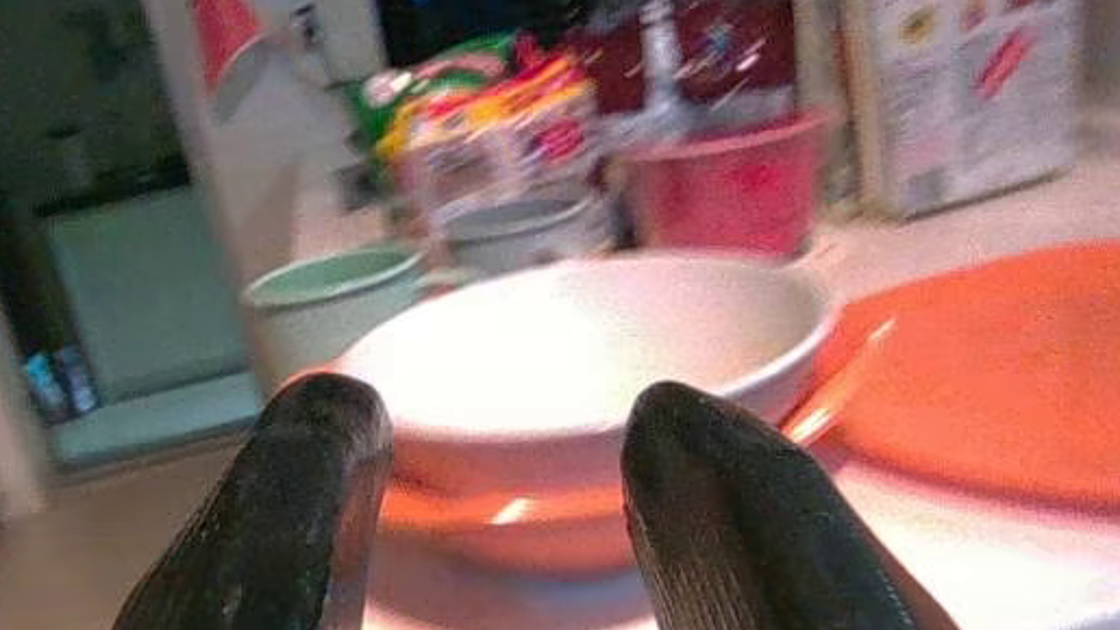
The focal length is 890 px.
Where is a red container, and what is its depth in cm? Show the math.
Pixel: (736, 187)
Endpoints: (627, 183), (816, 183)
Span in the image = 816 - 627 = 189 px
Actual span ~ 11.2 cm
Depth = focal length * actual span / span in the image = 890 * 11.2 / 189 = 52.7 cm
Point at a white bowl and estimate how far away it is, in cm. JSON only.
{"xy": [507, 381], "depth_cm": 35.2}
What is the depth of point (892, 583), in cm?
6.2
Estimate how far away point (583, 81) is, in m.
0.607
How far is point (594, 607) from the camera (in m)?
0.267
